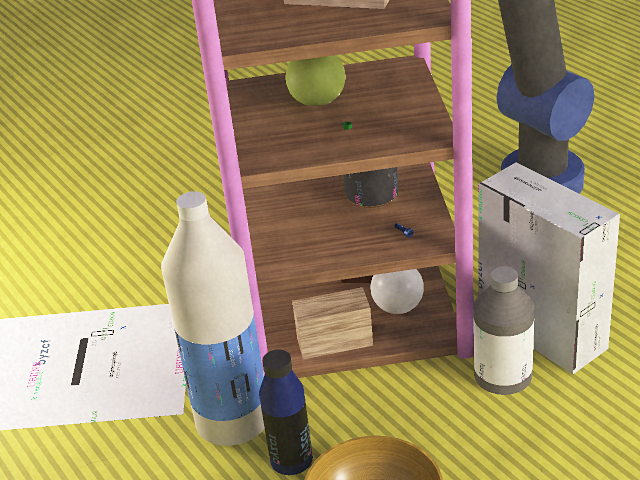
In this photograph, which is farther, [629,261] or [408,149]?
[629,261]

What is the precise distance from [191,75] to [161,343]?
73.0cm

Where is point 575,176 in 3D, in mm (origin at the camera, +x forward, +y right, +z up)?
(1585, 364, 90)

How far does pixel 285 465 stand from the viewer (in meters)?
1.219

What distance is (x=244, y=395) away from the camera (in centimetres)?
123.6

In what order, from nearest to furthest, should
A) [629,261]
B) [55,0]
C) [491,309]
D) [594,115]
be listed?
[491,309] < [629,261] < [594,115] < [55,0]

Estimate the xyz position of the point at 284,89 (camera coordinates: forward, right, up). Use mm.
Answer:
(1321, -42, 179)

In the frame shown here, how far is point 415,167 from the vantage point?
1.419m

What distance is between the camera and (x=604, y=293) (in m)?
1.280

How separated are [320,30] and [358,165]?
152mm

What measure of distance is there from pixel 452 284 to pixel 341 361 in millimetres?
212

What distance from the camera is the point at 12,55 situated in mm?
2147

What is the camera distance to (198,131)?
1851 mm

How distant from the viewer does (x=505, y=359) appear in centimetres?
126.5

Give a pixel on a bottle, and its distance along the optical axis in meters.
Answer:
(503, 335), 1.244 meters

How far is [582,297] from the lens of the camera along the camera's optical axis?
4.107 ft

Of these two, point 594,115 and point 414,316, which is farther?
point 594,115

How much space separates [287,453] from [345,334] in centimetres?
19.3
